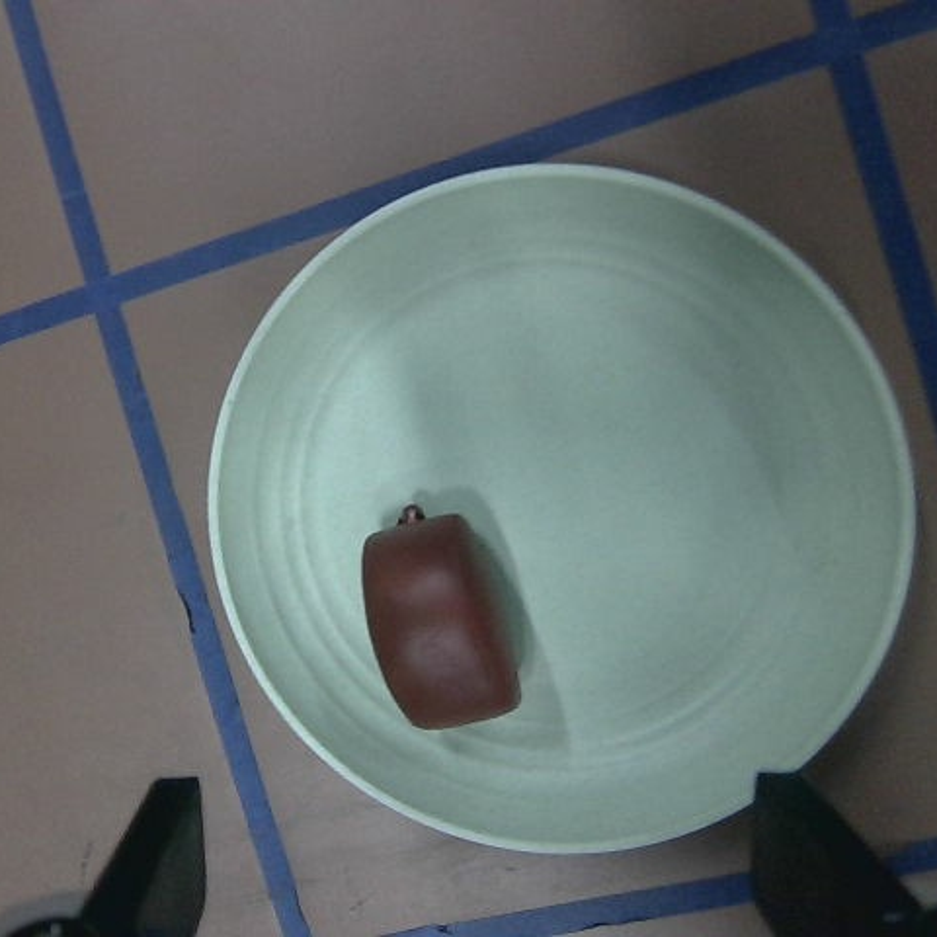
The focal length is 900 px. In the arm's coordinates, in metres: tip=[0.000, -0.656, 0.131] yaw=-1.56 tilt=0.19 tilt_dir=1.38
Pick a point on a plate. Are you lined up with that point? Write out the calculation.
Plate: pixel (576, 360)
Where the gripper would land: (513, 640)
Offset right in the image ≈ 0.019 m
Offset up in the image ≈ 0.084 m
Image right, in the arm's axes = (cos(yaw), sin(yaw)) = (cos(-1.56), sin(-1.56)) = (0.011, -1.000)
Image up, in the arm's axes = (-sin(yaw), cos(yaw)) = (1.000, 0.011)
Move = offset right × image right + offset up × image up = 0.019 × (0.011, -1.000) + 0.084 × (1.000, 0.011) = (0.084, -0.018) m
Target = tip + move = (0.000, -0.656) + (0.084, -0.018) = (0.084, -0.674) m
Distance to move = √(0.084² + (-0.018)²) = 0.086 m
Lined up (within 0.02 m)? 0.086 ≥ 0.02, so no
